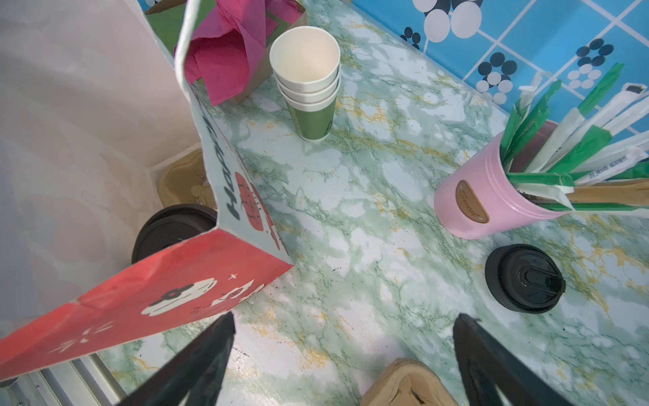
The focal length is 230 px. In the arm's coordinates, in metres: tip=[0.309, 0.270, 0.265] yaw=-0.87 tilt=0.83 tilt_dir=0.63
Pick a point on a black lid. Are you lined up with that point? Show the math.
Black lid: pixel (526, 282)
Where the gripper would land if it went straight down: (322, 301)
Offset right in the image ≈ 0.278 m
Offset up in the image ≈ 0.027 m
Image right, in the arm's axes = (cos(yaw), sin(yaw)) = (cos(-0.87), sin(-0.87)) = (0.645, -0.764)
Image up, in the arm's axes = (-sin(yaw), cos(yaw)) = (0.764, 0.645)
Move = offset right × image right + offset up × image up = 0.278 × (0.645, -0.764) + 0.027 × (0.764, 0.645) = (0.200, -0.195) m
Target = tip + move = (0.309, 0.270) + (0.200, -0.195) = (0.509, 0.075) m
Distance to move = √(0.200² + (-0.195)²) = 0.279 m
Lined up (within 0.02 m)? 0.279 ≥ 0.02, so no
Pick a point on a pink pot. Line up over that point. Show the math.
Pink pot: pixel (481, 207)
Where the gripper would land if it went straight down: (322, 301)
Offset right in the image ≈ 0.186 m
Offset up in the image ≈ 0.105 m
Image right, in the arm's axes = (cos(yaw), sin(yaw)) = (cos(-0.87), sin(-0.87)) = (0.645, -0.764)
Image up, in the arm's axes = (-sin(yaw), cos(yaw)) = (0.764, 0.645)
Move = offset right × image right + offset up × image up = 0.186 × (0.645, -0.764) + 0.105 × (0.764, 0.645) = (0.200, -0.074) m
Target = tip + move = (0.309, 0.270) + (0.200, -0.074) = (0.509, 0.196) m
Distance to move = √(0.200² + (-0.074)²) = 0.213 m
Lined up to begin with (within 0.02 m)? 0.213 ≥ 0.02, so no
